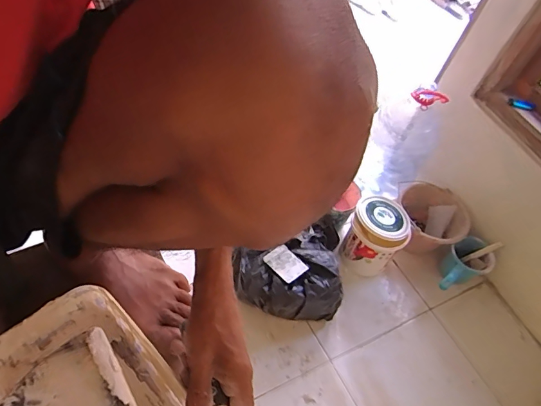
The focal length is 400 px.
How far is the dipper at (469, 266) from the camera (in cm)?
134.1
